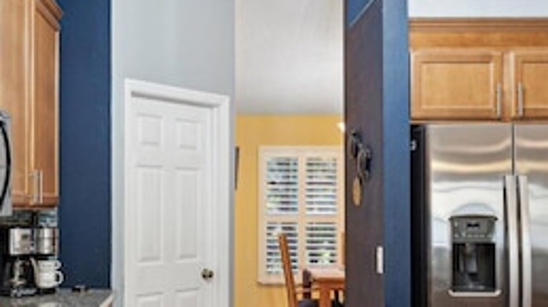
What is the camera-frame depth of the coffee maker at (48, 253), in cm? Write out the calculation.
Opposite edges: (42, 223), (50, 292)
Real size parallel to the image plane: about 38.0 cm
Apparent size = sqrt((50 - 42)^2 + (292 - 223)^2) = 69 px
Focal length: about 650 px
Distance from the camera = focal length * real size / apparent size = 650 * 38.0 / 69 = 358.0 cm
